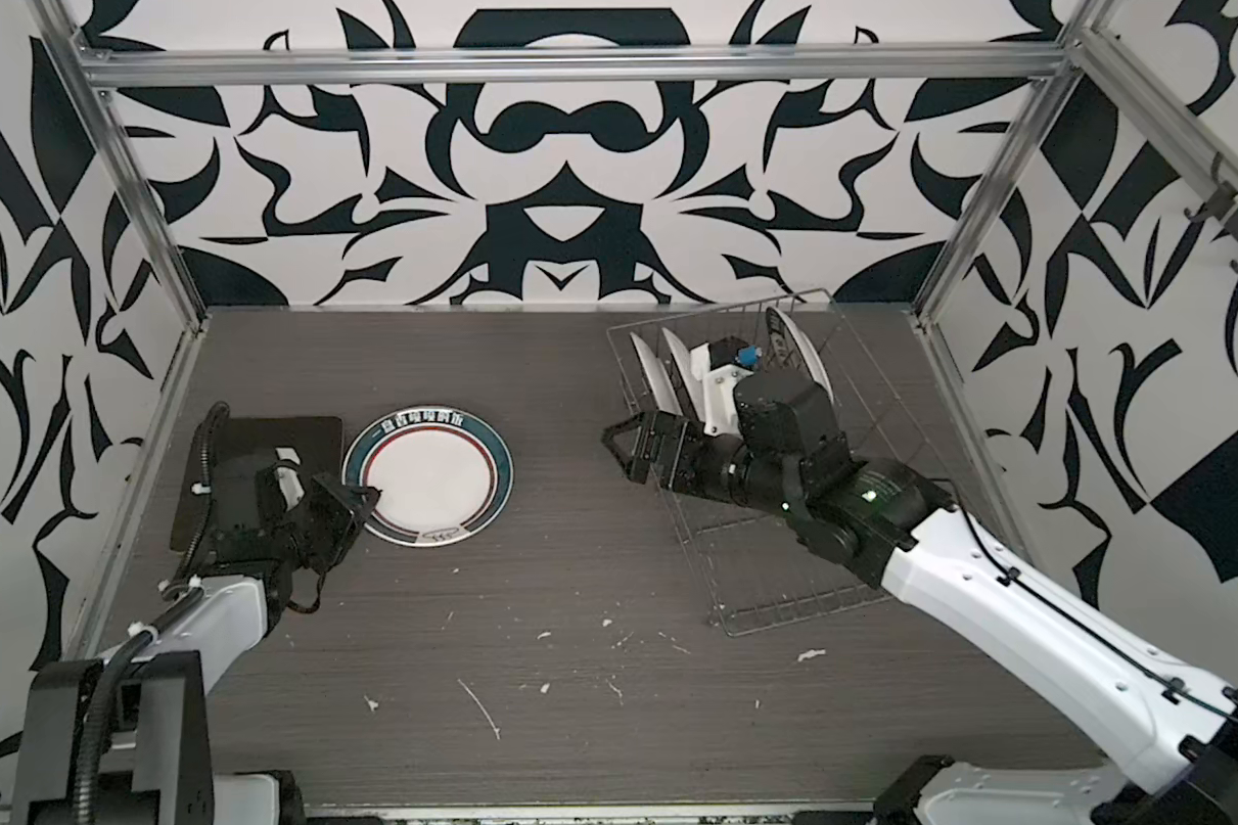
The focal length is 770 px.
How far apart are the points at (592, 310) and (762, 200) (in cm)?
32.0
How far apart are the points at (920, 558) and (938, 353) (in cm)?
87.2
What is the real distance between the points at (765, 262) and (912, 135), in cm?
27.0
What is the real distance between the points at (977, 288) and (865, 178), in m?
0.251
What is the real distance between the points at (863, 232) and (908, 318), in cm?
18.1
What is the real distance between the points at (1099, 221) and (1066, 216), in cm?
4.0
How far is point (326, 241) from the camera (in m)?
1.190
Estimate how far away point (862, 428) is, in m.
1.037
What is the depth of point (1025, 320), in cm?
105.7
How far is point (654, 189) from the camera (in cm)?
112.8
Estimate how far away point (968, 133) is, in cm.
105.4
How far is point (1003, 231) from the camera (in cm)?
110.6
